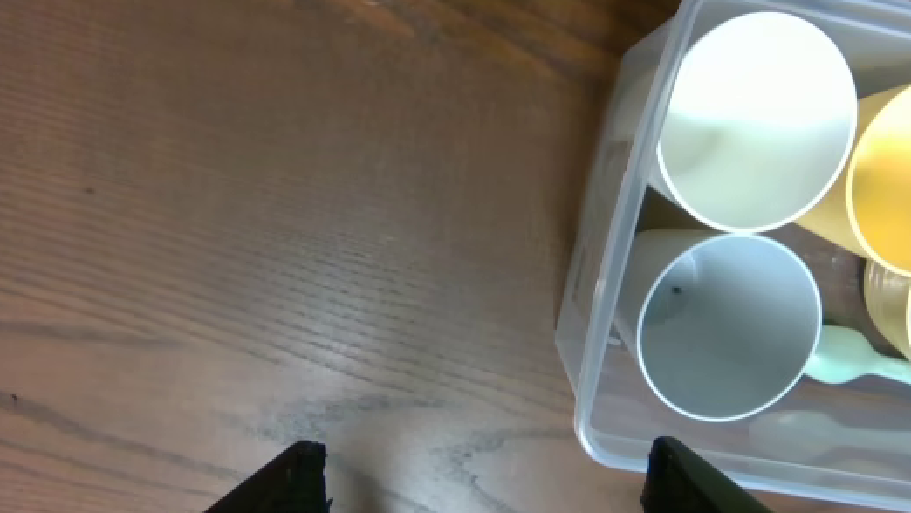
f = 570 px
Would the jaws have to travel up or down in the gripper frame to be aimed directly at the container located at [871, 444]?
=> down
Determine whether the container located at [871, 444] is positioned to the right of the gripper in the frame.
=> Yes.
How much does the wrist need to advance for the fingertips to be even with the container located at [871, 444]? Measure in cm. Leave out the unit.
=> 19.1
